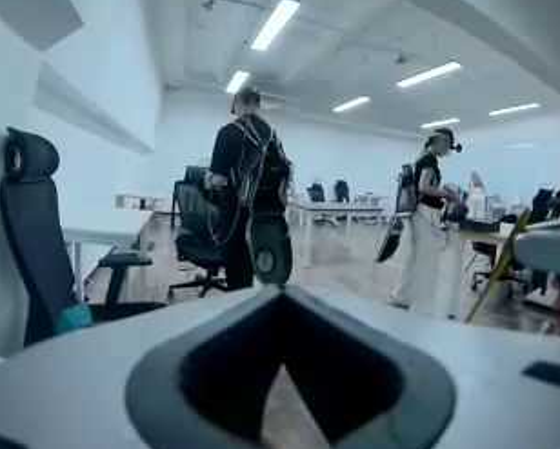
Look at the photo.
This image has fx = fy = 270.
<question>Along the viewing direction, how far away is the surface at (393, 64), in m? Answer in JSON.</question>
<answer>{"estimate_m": 3.440}</answer>
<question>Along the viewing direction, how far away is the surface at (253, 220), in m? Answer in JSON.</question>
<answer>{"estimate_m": 1.611}</answer>
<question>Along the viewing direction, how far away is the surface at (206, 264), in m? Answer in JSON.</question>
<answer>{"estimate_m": 2.031}</answer>
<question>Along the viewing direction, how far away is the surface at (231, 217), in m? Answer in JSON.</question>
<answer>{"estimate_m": 1.639}</answer>
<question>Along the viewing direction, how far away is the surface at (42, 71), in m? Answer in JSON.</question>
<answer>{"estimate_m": 0.852}</answer>
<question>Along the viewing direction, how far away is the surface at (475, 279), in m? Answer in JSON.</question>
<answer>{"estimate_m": 2.725}</answer>
